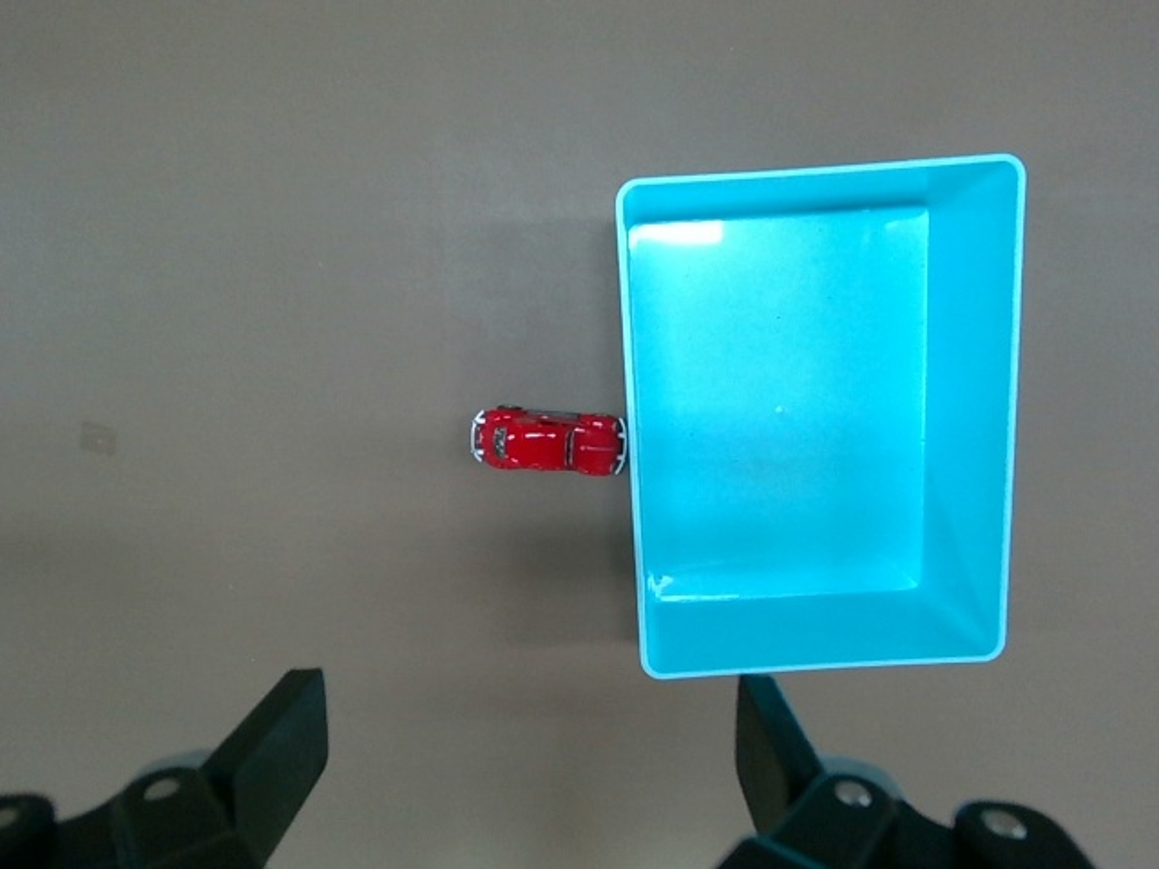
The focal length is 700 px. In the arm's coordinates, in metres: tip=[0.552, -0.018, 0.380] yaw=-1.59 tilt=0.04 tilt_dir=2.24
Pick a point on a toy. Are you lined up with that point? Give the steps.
Toy: at (545, 440)
Where the gripper would land: (579, 452)
Gap right in the picture ≈ -0.023 m
Gap up in the picture ≈ 0.010 m
Picture right, in the arm's axes = (cos(yaw), sin(yaw)) = (cos(-1.59), sin(-1.59)) = (-0.019, -1.000)
Picture up, in the arm's axes = (-sin(yaw), cos(yaw)) = (1.000, -0.019)
Move = gap right × picture right + gap up × picture up = -0.023 × (-0.019, -1.000) + 0.010 × (1.000, -0.019) = (0.010, 0.023) m
Goal = tip + move = (0.552, -0.018) + (0.010, 0.023) = (0.562, 0.005) m
Distance to move = √(0.010² + 0.023²) = 0.025 m
Lined up (within 0.02 m)? 0.025 ≥ 0.02, so no
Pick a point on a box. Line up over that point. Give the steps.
Box: at (969, 417)
Where the gripper would land: (579, 452)
Gap right in the picture ≈ 0.267 m
Gap up in the picture ≈ 0.025 m
Picture right, in the arm's axes = (cos(yaw), sin(yaw)) = (cos(-1.59), sin(-1.59)) = (-0.019, -1.000)
Picture up, in the arm's axes = (-sin(yaw), cos(yaw)) = (1.000, -0.019)
Move = gap right × picture right + gap up × picture up = 0.267 × (-0.019, -1.000) + 0.025 × (1.000, -0.019) = (0.020, -0.267) m
Goal = tip + move = (0.552, -0.018) + (0.020, -0.267) = (0.572, -0.285) m
Distance to move = √(0.020² + (-0.267)²) = 0.268 m
Lined up before the move (within 0.02 m)? 0.268 ≥ 0.02, so no
